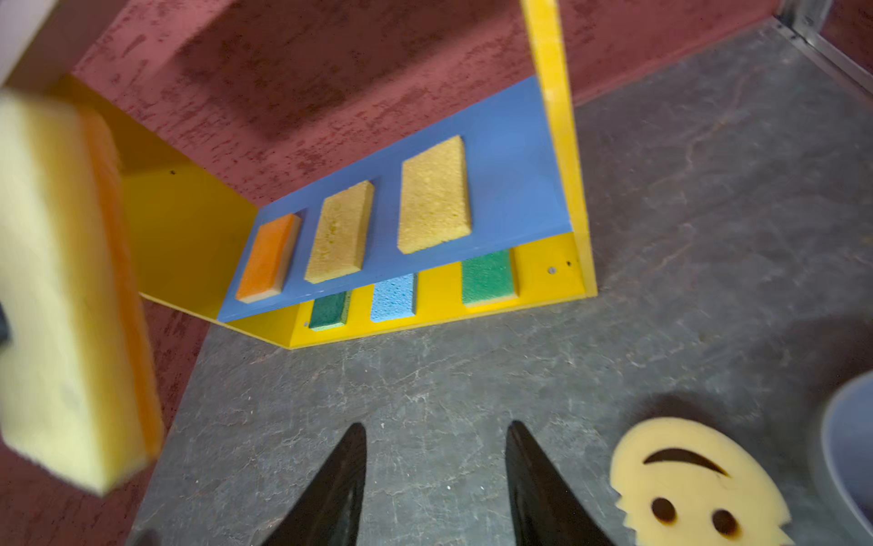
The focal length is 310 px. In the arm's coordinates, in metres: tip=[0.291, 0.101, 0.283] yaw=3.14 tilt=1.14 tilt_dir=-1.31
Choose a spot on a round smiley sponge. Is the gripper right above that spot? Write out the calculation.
Round smiley sponge: pixel (698, 493)
Spot straight below the gripper: (570, 471)
Gap right in the picture ≈ 0.090 m
Gap up in the picture ≈ -0.017 m
Picture right, in the arm's axes = (cos(yaw), sin(yaw)) = (cos(3.14), sin(3.14)) = (-1.000, 0.002)
Picture up, in the arm's axes = (-sin(yaw), cos(yaw)) = (-0.002, -1.000)
Move = gap right * picture right + gap up * picture up = 0.090 * (-1.000, 0.002) + (-0.017) * (-0.002, -1.000) = (-0.090, 0.017) m
Target = tip + move = (0.291, 0.101) + (-0.090, 0.017) = (0.201, 0.118) m
Distance to move = sqrt((-0.090)^2 + 0.017^2) = 0.092 m
Lined up (within 0.02 m)? 0.092 >= 0.02, so no
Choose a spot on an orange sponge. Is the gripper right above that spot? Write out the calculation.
Orange sponge: pixel (265, 271)
Spot straight below the gripper: (570, 471)
Gap right in the picture ≈ -0.301 m
Gap up in the picture ≈ 0.212 m
Picture right, in the arm's axes = (cos(yaw), sin(yaw)) = (cos(3.14), sin(3.14)) = (-1.000, 0.002)
Picture up, in the arm's axes = (-sin(yaw), cos(yaw)) = (-0.002, -1.000)
Move = gap right * picture right + gap up * picture up = -0.301 * (-1.000, 0.002) + 0.212 * (-0.002, -1.000) = (0.301, -0.213) m
Target = tip + move = (0.291, 0.101) + (0.301, -0.213) = (0.592, -0.112) m
Distance to move = sqrt(0.301^2 + (-0.213)^2) = 0.369 m
Lined up (within 0.02 m)? 0.369 >= 0.02, so no
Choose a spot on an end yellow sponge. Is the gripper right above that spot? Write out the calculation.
End yellow sponge: pixel (434, 201)
Spot straight below the gripper: (570, 471)
Gap right in the picture ≈ -0.050 m
Gap up in the picture ≈ 0.213 m
Picture right, in the arm's axes = (cos(yaw), sin(yaw)) = (cos(3.14), sin(3.14)) = (-1.000, 0.002)
Picture up, in the arm's axes = (-sin(yaw), cos(yaw)) = (-0.002, -1.000)
Move = gap right * picture right + gap up * picture up = -0.050 * (-1.000, 0.002) + 0.213 * (-0.002, -1.000) = (0.050, -0.213) m
Target = tip + move = (0.291, 0.101) + (0.050, -0.213) = (0.341, -0.112) m
Distance to move = sqrt(0.050^2 + (-0.213)^2) = 0.219 m
Lined up (within 0.02 m)? 0.219 >= 0.02, so no
